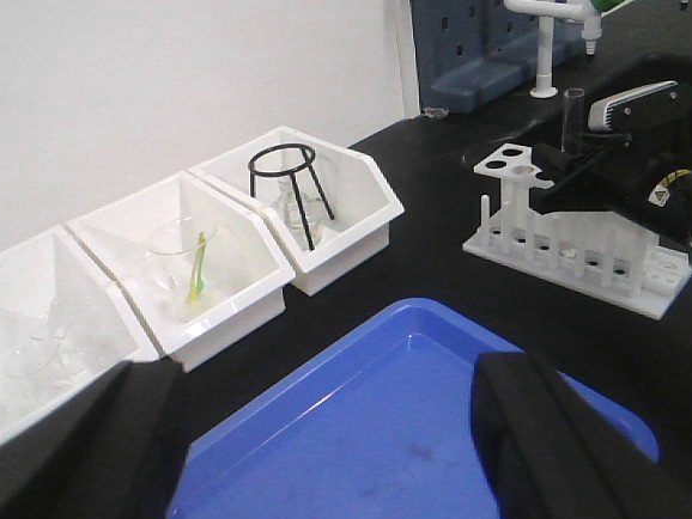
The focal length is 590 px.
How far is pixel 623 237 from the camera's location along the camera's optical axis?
22.69 inches

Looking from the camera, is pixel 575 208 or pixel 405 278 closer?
pixel 575 208

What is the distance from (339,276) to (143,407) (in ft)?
1.944

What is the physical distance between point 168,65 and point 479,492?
615mm

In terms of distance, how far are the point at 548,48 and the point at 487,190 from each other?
0.344 meters

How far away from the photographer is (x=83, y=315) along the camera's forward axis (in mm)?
631

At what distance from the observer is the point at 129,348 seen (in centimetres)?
55.7

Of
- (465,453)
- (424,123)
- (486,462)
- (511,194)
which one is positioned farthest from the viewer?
(424,123)

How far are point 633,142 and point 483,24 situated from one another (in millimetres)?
660

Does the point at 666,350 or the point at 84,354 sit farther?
the point at 84,354

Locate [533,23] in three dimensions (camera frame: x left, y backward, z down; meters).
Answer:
(-0.362, -1.148, -0.459)

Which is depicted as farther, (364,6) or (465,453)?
(364,6)

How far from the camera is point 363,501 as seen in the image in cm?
46.5

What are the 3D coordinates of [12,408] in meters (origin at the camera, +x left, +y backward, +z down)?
(0.309, -0.548, 0.138)

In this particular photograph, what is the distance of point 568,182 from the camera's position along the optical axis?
52.4 cm

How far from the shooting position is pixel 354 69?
0.949 metres

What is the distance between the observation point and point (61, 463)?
0.288 ft

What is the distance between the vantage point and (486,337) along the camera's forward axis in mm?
545

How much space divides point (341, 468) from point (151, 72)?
539mm

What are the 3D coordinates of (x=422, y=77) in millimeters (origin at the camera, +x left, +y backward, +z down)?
(-131, -1017, -316)

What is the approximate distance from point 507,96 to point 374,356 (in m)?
0.661

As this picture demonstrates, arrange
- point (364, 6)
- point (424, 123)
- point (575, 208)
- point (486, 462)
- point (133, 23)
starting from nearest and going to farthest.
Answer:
1. point (486, 462)
2. point (575, 208)
3. point (133, 23)
4. point (364, 6)
5. point (424, 123)

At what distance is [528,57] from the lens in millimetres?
1063
